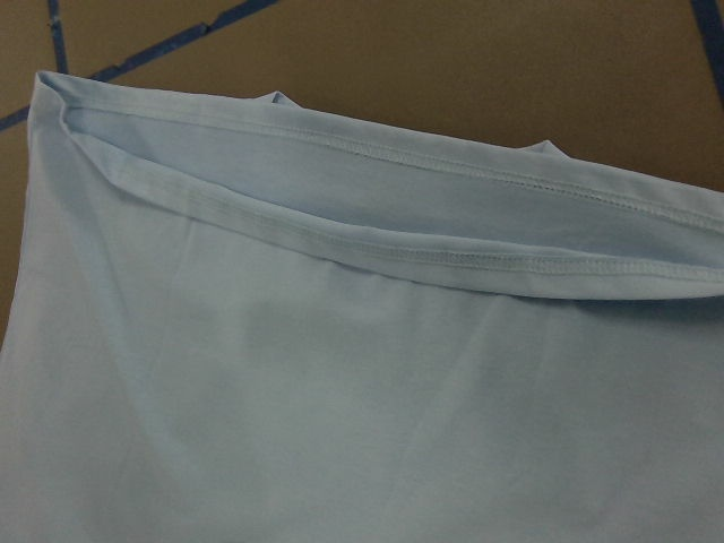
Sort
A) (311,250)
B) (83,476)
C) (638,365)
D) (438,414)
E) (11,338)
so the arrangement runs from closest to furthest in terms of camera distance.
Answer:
1. (638,365)
2. (438,414)
3. (311,250)
4. (83,476)
5. (11,338)

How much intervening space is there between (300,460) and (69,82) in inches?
11.92

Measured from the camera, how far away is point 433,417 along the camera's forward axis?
27.2cm

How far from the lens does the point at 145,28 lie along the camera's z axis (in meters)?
0.35

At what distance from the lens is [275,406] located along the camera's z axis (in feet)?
0.99

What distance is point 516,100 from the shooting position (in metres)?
0.27

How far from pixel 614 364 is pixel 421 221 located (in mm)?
117

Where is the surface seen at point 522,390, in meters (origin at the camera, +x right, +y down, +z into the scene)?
(0.078, 0.060, 0.258)

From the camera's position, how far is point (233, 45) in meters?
0.33

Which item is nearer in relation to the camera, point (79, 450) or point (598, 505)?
point (598, 505)

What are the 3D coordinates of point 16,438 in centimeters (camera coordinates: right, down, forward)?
(-24.6, 12.0, 37.0)

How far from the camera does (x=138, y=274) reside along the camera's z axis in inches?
13.42

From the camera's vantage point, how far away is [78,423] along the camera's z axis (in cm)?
35.1

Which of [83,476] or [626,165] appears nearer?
[626,165]

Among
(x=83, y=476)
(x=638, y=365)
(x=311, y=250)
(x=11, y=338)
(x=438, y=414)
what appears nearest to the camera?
(x=638, y=365)

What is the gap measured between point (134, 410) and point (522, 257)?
0.26 metres

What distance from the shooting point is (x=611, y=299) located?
245mm

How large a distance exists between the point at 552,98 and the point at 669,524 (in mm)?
207

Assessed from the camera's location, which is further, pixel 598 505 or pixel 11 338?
pixel 11 338

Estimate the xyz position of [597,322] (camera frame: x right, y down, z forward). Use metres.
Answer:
(0.111, 0.025, 0.249)

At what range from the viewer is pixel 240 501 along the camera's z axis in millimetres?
307

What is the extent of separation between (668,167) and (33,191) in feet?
1.32

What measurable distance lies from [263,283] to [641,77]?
8.85 inches
